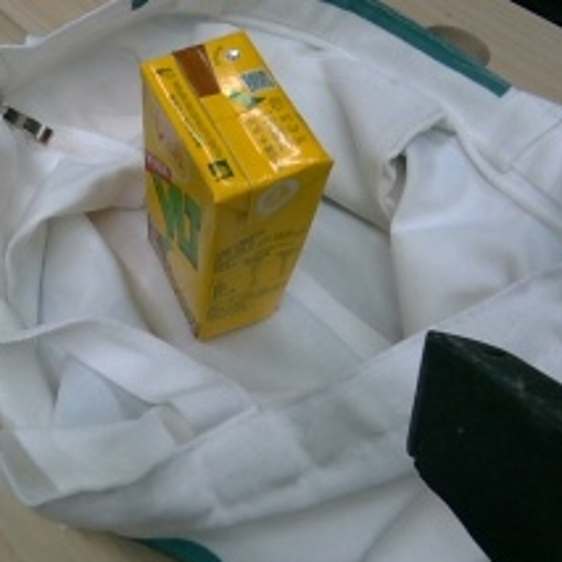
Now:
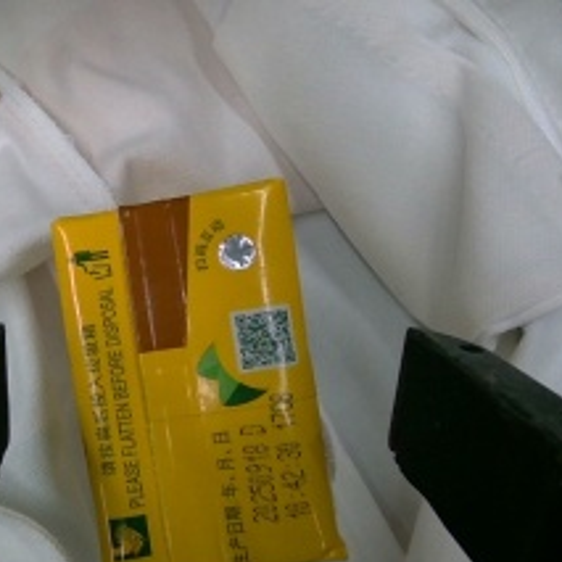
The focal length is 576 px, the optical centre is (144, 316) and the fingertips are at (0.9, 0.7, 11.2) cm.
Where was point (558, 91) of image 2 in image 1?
[373, 54]
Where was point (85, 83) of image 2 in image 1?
[105, 120]
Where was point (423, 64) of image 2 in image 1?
[300, 67]
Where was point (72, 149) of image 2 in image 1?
[110, 139]
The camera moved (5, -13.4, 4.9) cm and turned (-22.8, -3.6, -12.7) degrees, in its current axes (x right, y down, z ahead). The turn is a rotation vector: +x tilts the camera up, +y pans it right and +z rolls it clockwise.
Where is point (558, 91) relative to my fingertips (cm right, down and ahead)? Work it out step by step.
Same point in image 1: (373, 54)
Lens distortion: small
Without the rotation = (373, 54) rotated by (22.8, 3.6, 12.7) degrees = (600, -229)
Disparity in y = -229 − 91 = -320 px
Pixels from centre = -229 − 316 = -545 px
Depth = (focal length × move down − pixels from centre × move ahead) / disparity = (576 × (-13.4) − (-545) × 4.9) / (-320) = (-7718.4 − (-2670.5)) / (-320) = -5047.9 / (-320) = 15.8 cm
Right of the camera ≈ 11.5 cm
Down from the camera ≈ -6.3 cm
From the fingertips = (right, down, depth) − fingertips = (11.5, -6.3, 15.8) − (0.9, 0.7, 11.2) = (10.6, -7.0, 4.6) cm
Would closing now pinch that exact spot? no
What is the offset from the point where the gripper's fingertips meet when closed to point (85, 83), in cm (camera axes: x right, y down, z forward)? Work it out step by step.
Same point in image 1: (105, 120)
Lens distortion: small
Without the rotation = (105, 120) rotated by (22.8, 3.6, 12.7) degrees = (222, -194)
Disparity in y = -194 − 83 = -277 px
Pixels from centre = -194 − 316 = -510 px
Depth = (focal length × move down − pixels from centre × move ahead) / disparity = (576 × (-13.4) − (-510) × 4.9) / (-277) = (-7718.4 − (-2499)) / (-277) = -5219.4 / (-277) = 18.8 cm
Right of the camera = (x − centre x) × depth / focal length = (85 − 144) × 18.8 / 576 = -1.9 cm
Down from the camera = (y − centre y) × depth / focal length = (83 − 316) × 18.8 / 576 = -7.6 cm
From the fingertips = (right, down, depth) − fingertips = (-1.9, -7.6, 18.8) − (0.9, 0.7, 11.2) = (-2.8, -8.3, 7.6) cm
Would closing now pinch that exact spot? no
